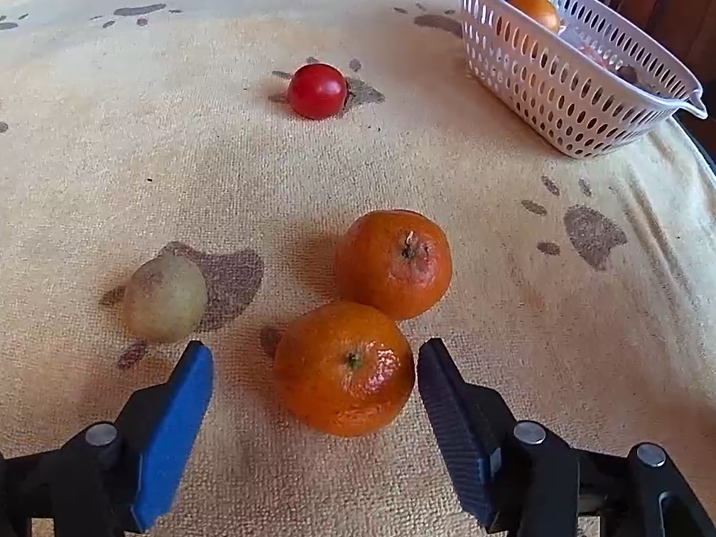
Prompt: Would a robot be mistaken if it reported that the red tomato at 317,91 appears right of the pale brown fruit at 165,297 in the camera image?
Response: no

Prompt: From this camera angle, which side of the pale brown fruit at 165,297 should you avoid searching to find the red tomato at 317,91: right or left?
Response: left

Prompt: Were the photo reflected across its horizontal midline, where would the yellow paw-print cloth at 35,208 end up, left or right?
Response: left

